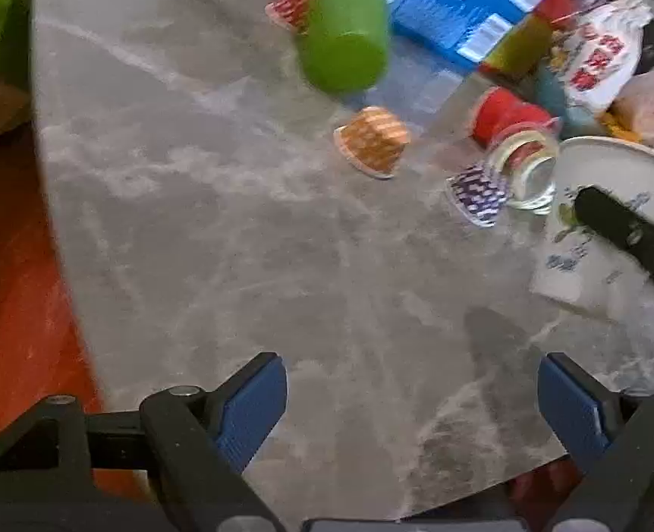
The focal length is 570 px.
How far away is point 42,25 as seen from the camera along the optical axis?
26.2cm

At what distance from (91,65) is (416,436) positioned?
0.801 feet

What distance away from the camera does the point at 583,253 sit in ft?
0.745

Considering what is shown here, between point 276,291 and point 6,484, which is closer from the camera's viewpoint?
point 6,484

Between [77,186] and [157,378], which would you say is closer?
[157,378]

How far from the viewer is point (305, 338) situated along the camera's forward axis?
0.238 m

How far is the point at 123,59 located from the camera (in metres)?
0.288

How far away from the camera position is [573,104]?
66.6 cm

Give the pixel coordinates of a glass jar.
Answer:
(526, 163)

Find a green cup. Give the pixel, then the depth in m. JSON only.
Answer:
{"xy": [345, 34], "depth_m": 0.381}

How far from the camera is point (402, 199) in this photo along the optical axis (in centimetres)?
36.8

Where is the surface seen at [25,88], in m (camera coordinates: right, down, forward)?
(-0.260, -0.143, 0.412)

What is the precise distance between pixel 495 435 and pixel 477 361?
0.047m

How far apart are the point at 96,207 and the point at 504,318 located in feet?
0.815

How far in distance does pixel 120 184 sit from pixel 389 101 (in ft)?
0.985

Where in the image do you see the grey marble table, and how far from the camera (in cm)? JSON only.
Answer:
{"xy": [230, 228], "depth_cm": 25.5}

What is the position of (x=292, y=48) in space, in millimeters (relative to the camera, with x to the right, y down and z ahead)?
(-31, -172, 430)

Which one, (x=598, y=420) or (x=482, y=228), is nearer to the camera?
(x=598, y=420)

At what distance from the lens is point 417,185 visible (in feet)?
1.295

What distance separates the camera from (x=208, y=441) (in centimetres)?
8.6
